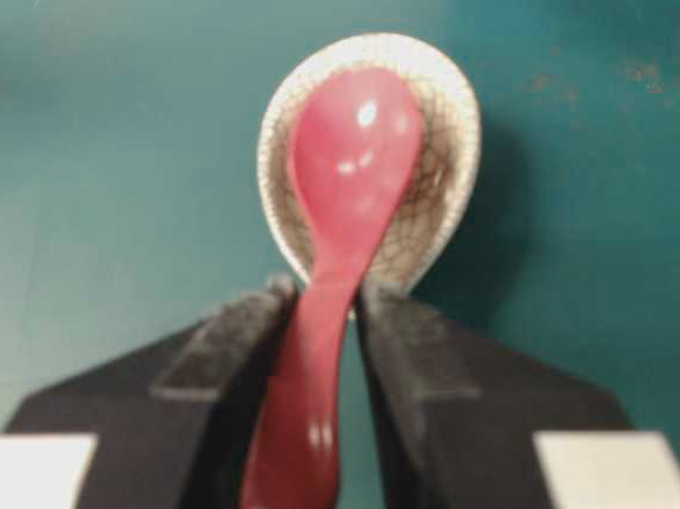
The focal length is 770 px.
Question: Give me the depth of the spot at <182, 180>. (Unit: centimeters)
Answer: Approx. 26.1 cm

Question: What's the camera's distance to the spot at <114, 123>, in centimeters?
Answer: Approx. 27.9 cm

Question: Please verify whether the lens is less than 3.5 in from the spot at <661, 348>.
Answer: Nope

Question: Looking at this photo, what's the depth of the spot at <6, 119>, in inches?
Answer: Approx. 11.4 in

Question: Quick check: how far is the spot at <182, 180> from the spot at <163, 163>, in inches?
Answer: Approx. 0.4 in

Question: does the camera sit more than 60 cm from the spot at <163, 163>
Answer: Nope

